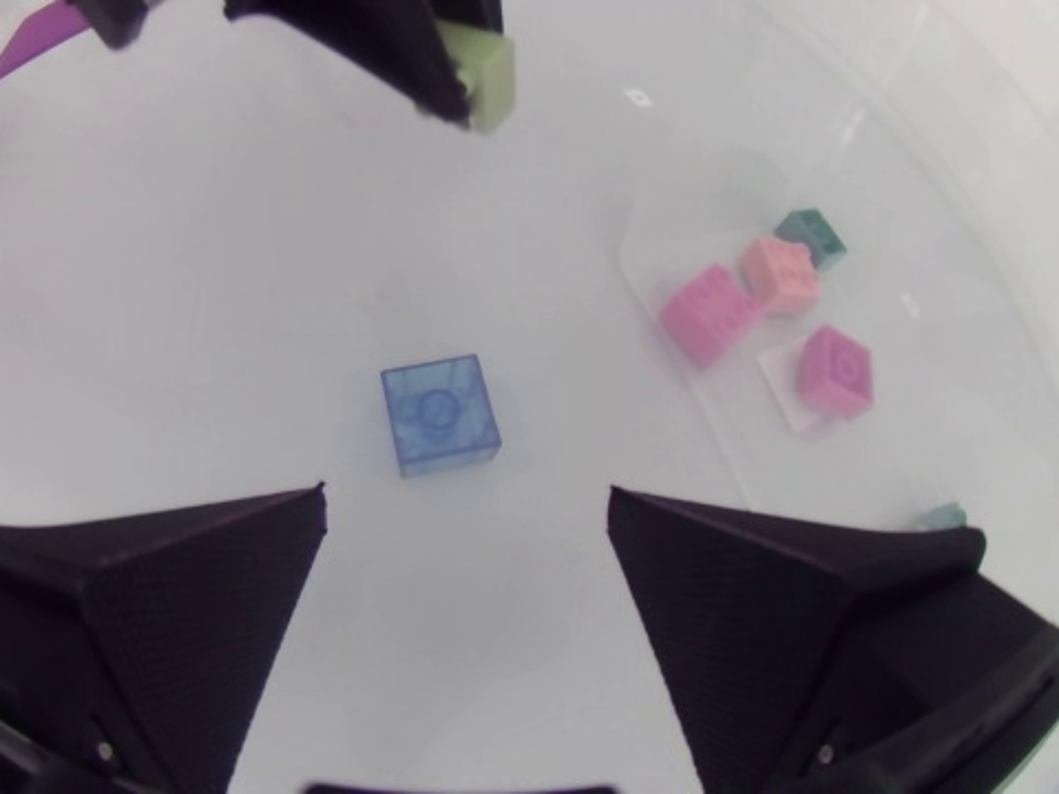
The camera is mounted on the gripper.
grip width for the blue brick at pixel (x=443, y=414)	3.1 centimeters
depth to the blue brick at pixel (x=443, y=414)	15.5 centimeters
